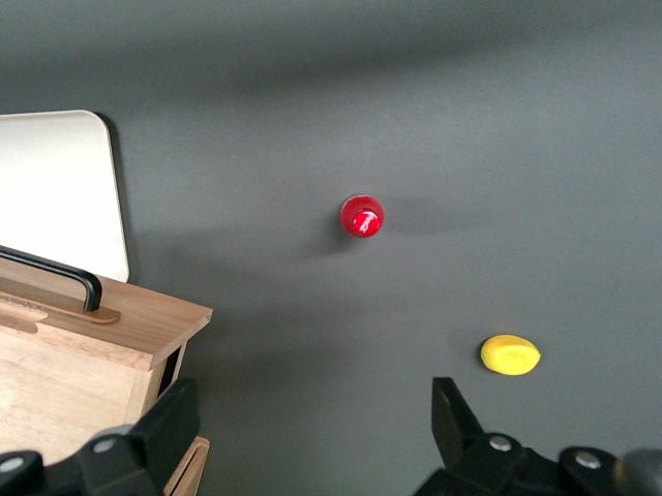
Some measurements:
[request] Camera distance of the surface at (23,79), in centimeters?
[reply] 55.9 cm
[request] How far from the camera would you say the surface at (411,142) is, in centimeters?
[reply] 57.8 cm
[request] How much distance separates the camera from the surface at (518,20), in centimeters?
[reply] 55.4 cm
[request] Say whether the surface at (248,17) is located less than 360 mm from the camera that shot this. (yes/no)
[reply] no
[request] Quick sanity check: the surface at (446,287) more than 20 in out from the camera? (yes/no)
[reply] yes
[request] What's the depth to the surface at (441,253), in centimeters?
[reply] 60.2 cm
